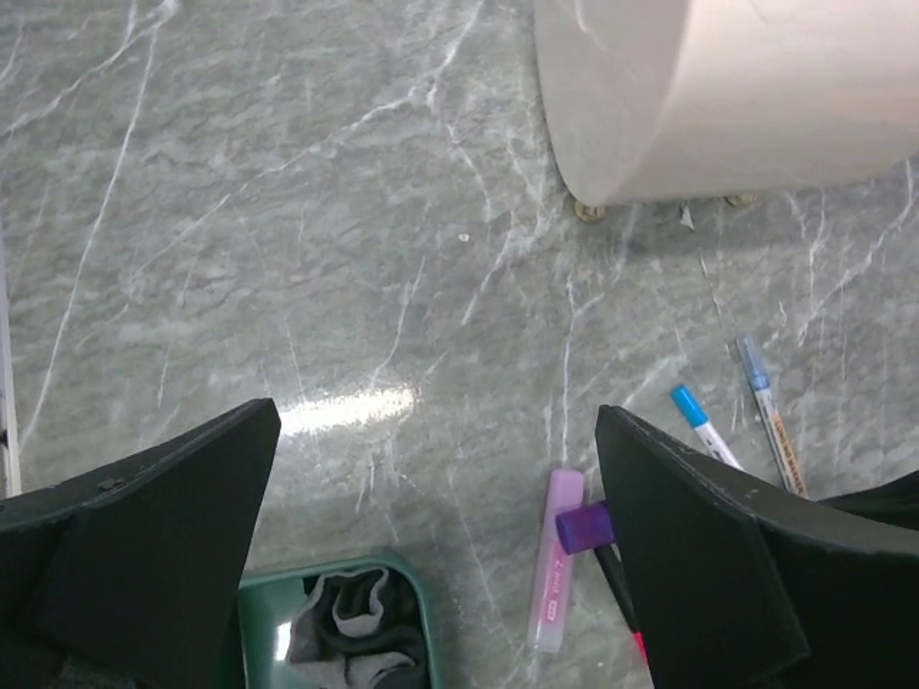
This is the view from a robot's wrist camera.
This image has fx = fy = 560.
Q1. Work out how far left or right the blue-capped marker at column 691, row 409 is from the claw.
A1. 17.2 centimetres to the right

Q2. From the wrist camera view, is the pale lilac pen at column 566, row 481 on the gripper's left side?
A2. No

Q3. How much farther forward along the gripper's axis is the blue-capped marker at column 691, row 409 than the fingertips?
A3. 14.3 centimetres

